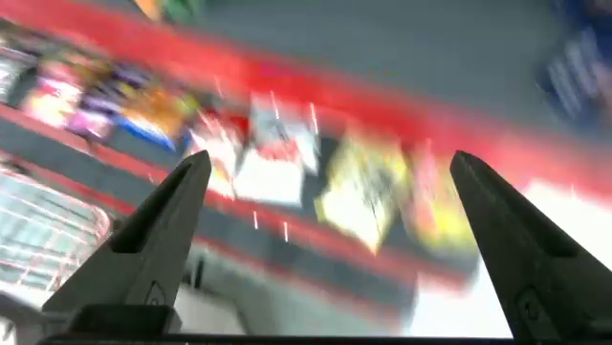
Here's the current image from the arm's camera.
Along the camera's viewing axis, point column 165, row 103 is 72.1 cm out.
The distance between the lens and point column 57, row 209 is 114.9 cm.
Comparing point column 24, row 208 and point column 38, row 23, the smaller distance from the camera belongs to point column 38, row 23.
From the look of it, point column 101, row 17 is 29.0 cm from the camera.
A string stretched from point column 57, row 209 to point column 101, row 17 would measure 115.6 cm.
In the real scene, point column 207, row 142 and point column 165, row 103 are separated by 15.2 cm, point to point.
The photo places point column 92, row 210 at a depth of 112.4 cm.
